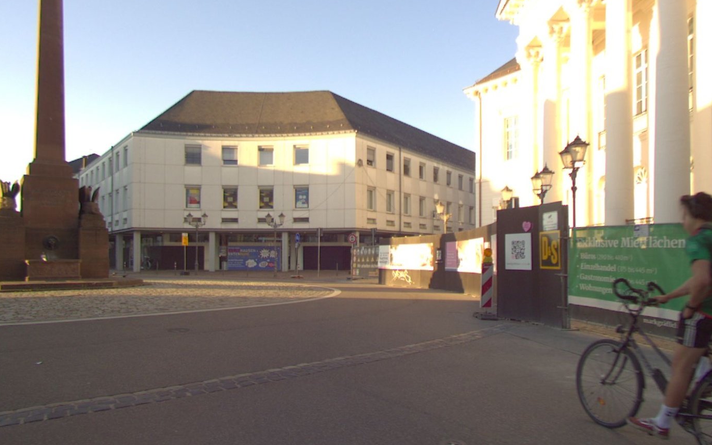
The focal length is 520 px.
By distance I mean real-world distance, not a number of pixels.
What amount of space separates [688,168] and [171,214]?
3855 centimetres

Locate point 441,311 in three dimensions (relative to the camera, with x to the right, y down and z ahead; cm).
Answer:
(220, 225, 1332)

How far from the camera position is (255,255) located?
48.0m

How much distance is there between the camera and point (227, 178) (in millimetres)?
45250

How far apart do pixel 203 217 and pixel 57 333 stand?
1139 inches

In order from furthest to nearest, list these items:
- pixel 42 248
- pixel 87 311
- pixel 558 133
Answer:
1. pixel 558 133
2. pixel 42 248
3. pixel 87 311

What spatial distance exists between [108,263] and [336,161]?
2731 centimetres

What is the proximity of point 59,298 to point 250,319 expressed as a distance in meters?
7.33

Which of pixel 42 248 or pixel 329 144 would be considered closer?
pixel 42 248

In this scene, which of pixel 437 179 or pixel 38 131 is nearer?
pixel 38 131

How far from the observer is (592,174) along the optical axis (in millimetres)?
21612

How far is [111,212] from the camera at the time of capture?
49.2 m

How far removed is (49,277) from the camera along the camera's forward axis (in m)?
17.3

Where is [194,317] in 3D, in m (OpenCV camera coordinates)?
(-3.43, 1.95, 10.83)

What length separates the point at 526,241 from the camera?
11587 millimetres

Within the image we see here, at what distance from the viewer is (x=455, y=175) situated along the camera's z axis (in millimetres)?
60559

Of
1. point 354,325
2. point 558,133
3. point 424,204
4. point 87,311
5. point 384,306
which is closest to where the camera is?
point 354,325

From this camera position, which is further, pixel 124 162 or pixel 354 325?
pixel 124 162

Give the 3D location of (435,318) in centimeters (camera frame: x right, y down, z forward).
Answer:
(184, 215, 1189)

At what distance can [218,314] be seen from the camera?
11404 millimetres

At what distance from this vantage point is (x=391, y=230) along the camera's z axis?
48.3 meters

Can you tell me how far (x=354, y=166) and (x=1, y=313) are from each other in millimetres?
34126

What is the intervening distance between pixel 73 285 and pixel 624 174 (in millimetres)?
19117
